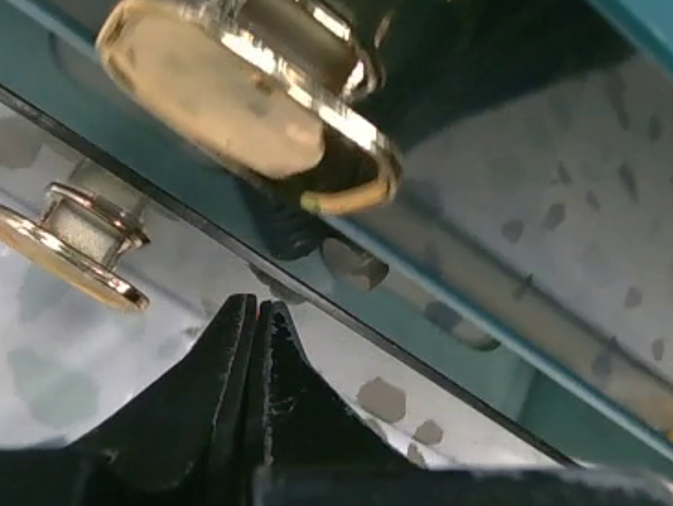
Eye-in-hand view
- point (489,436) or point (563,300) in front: point (563,300)
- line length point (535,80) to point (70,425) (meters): 0.15
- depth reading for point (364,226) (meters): 0.14
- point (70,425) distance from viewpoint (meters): 0.19
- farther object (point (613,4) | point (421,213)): point (421,213)
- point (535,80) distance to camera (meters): 0.09
